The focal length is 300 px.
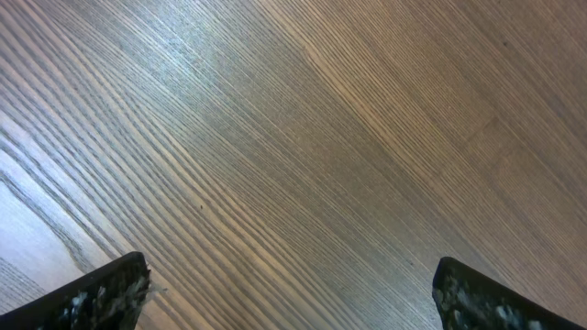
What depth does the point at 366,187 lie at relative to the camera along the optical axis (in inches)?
10.22

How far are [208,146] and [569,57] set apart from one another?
1.151ft

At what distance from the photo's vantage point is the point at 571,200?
0.961ft

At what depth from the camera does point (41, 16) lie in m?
0.217

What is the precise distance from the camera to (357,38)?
0.832ft

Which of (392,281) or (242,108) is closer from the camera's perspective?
(242,108)

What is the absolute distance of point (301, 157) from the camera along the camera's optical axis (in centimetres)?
25.0

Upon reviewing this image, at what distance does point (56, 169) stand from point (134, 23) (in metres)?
0.125

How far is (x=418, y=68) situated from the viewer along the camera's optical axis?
263 millimetres

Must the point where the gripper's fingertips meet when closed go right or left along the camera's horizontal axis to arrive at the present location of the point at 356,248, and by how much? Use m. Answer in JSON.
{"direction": "right", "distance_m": 0.055}

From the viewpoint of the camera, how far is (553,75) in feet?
0.934

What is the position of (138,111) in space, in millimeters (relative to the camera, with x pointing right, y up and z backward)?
(-120, 42, -229)

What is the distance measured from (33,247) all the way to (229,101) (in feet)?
0.607

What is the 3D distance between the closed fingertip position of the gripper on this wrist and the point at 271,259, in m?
0.161

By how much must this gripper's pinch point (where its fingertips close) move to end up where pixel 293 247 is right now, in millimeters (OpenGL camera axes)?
(1, -35, -156)

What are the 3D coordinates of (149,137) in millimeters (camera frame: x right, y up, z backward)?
(-113, 22, -231)

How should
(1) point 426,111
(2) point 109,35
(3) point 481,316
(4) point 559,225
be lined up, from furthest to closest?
(4) point 559,225 > (1) point 426,111 > (2) point 109,35 > (3) point 481,316

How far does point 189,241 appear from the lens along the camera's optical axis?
0.783 ft

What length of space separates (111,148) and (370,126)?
0.687ft

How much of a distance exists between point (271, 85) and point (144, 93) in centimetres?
9.9

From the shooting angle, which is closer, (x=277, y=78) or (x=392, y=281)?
(x=277, y=78)

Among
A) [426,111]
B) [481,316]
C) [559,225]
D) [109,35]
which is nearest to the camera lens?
[481,316]

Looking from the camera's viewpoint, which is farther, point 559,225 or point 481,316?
point 559,225

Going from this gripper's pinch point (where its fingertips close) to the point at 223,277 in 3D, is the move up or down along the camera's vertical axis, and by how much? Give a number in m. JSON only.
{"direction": "down", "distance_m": 0.058}

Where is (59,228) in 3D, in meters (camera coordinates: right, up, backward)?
(-0.179, -0.048, -0.224)

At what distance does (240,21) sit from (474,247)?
0.290 metres

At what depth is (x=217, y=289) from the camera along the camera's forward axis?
24.3 centimetres
